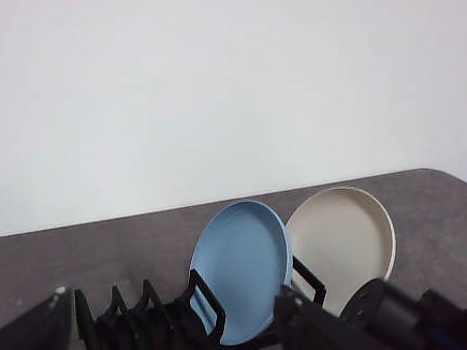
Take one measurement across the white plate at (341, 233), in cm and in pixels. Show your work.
Actual size ≈ 14.7 cm
Edge pixels: (307, 265), (390, 218)
Size in the image = √((390 - 307)² + (265 - 218)²) = 95 px
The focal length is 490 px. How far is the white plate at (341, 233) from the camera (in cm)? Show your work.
Distance from the camera = focal length × actual size / size in the image = 490 × 14.7 / 95 = 75.8 cm
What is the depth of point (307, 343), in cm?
10.9
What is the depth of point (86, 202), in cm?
93.9
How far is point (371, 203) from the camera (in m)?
0.695
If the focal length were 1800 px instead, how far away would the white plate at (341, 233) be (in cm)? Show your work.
Distance from the camera = focal length × actual size / size in the image = 1800 × 14.7 / 95 = 278.5 cm
